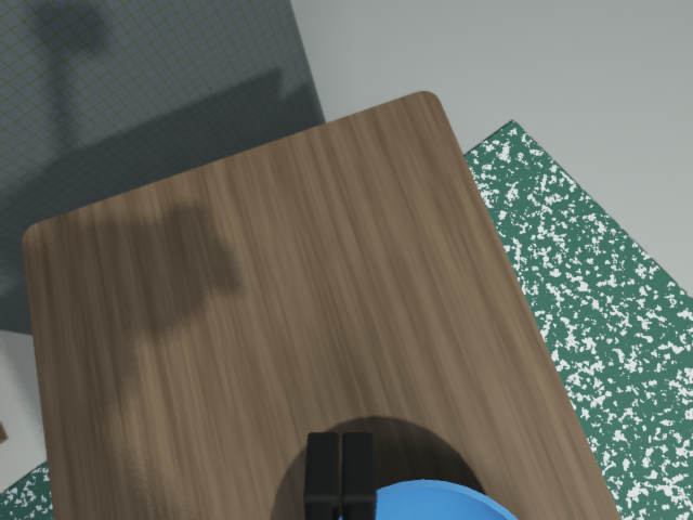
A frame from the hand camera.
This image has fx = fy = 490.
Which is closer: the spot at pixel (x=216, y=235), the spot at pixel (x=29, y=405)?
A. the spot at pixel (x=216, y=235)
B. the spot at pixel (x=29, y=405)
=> A
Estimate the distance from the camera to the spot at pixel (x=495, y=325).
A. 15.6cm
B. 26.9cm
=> B
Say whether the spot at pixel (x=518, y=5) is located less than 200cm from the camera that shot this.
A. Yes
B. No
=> A
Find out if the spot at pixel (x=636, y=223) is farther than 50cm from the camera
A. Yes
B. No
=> A
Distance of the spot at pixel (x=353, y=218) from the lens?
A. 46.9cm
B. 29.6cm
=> B
